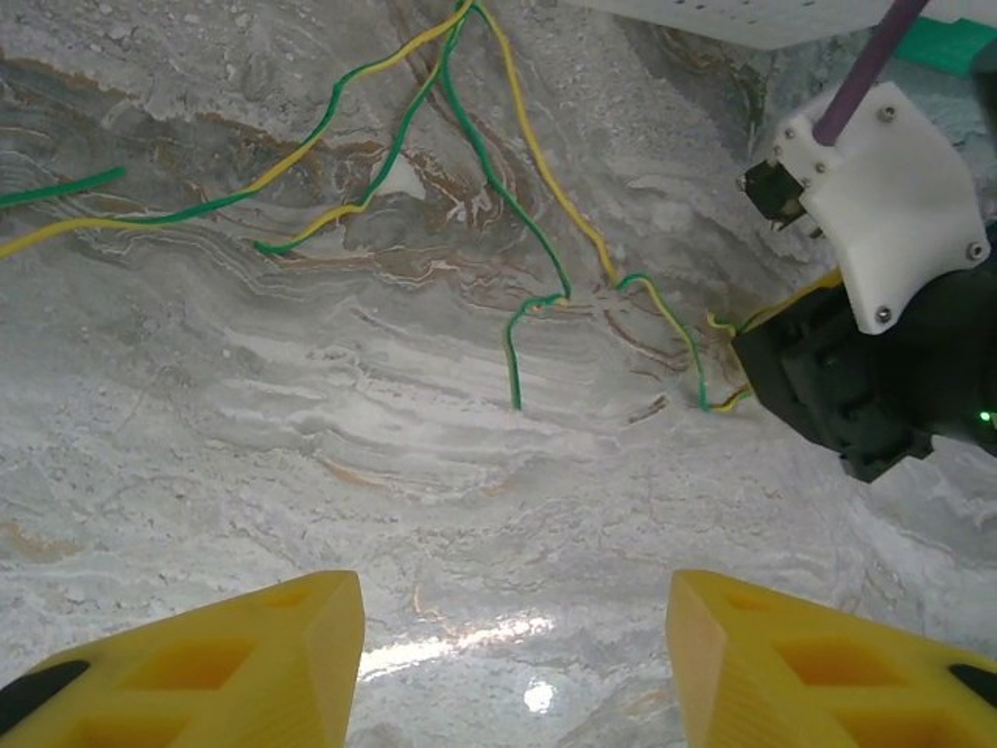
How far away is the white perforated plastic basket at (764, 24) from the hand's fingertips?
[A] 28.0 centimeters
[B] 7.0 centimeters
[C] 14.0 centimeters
A
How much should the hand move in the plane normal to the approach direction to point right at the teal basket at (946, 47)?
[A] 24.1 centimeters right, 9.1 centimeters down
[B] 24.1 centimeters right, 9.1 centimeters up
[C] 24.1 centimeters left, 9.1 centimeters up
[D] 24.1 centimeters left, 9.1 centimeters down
B
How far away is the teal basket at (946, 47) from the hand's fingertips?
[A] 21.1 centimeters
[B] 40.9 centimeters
B
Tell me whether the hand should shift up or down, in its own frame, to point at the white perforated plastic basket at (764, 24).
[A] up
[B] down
A
